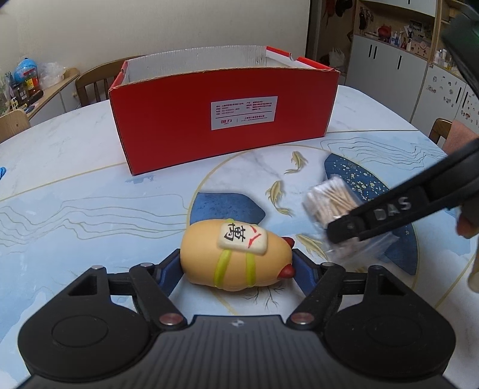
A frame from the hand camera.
> Distance of the yellow egg-shaped toy from the lens? In cm, please.
roughly 12.4 cm
> What's the physical length of the yellow egg-shaped toy? In cm, please.
roughly 6.9 cm
